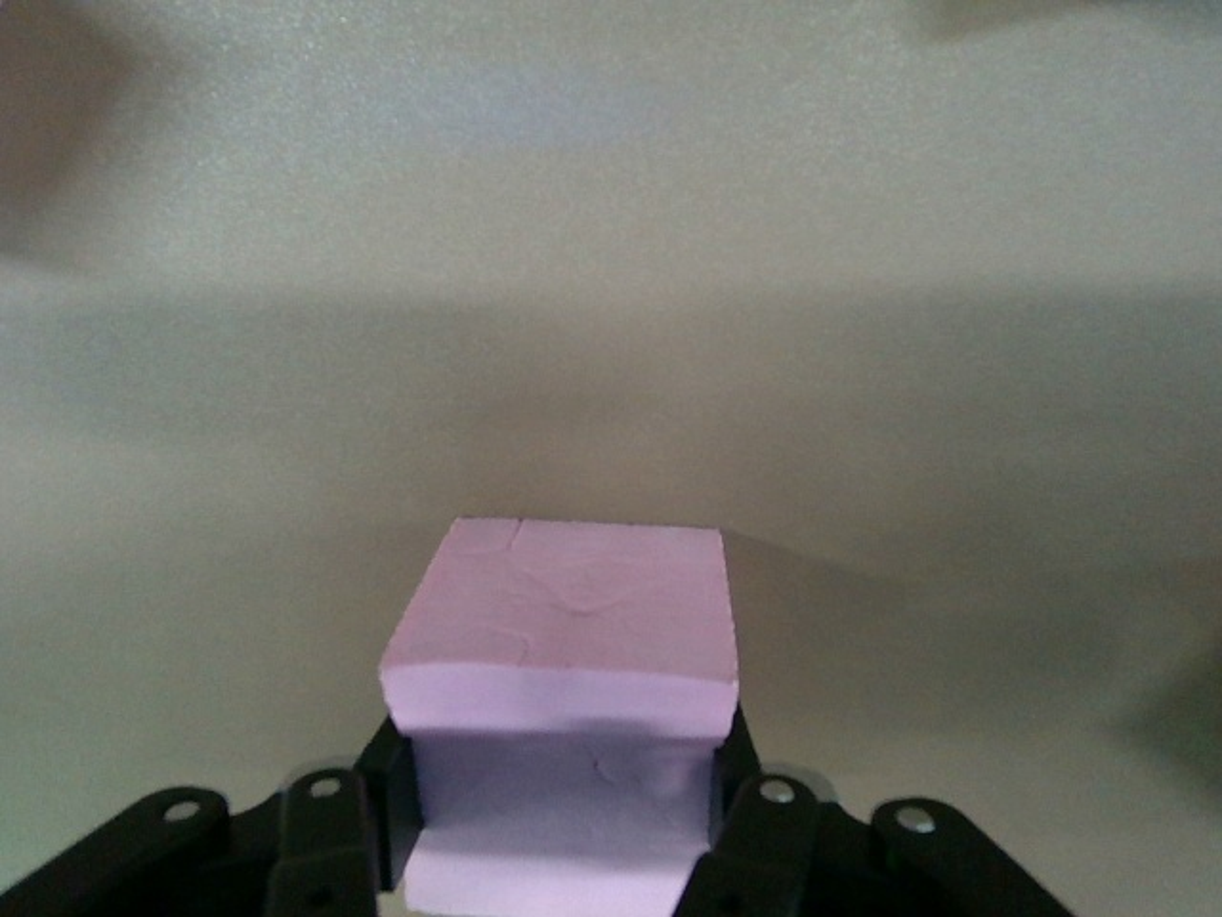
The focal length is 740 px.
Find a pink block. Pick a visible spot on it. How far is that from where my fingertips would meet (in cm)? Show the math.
Where the fingertips would meet: pixel (570, 746), depth ~ 16.4 cm
Pink block: pixel (562, 660), depth ~ 12.3 cm
Forward = object depth - fingertip depth = 12.3 - 16.4 = -4.1 cm
Right of the fingertips ~ 0.1 cm
Down from the fingertips ~ -3.0 cm
Straight-line distance = sqrt(forward**2 + right**2 + down**2) = sqrt((-4.1)**2 + 0.1**2 + (-3.0)**2) = 5.1 cm
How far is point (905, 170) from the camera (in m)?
0.147
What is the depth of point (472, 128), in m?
0.147
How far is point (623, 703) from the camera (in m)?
0.123
